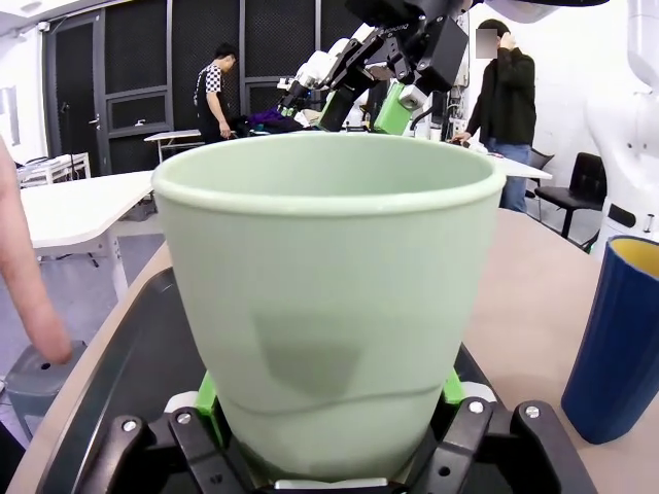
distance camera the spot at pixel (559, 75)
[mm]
2772 mm
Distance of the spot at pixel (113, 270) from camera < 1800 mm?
Yes
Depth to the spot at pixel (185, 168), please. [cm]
9.3 cm
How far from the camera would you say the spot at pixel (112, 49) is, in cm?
346.5 cm
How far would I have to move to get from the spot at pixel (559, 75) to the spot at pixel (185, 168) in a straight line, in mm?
3860 mm
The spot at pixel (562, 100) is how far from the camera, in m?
2.807 m
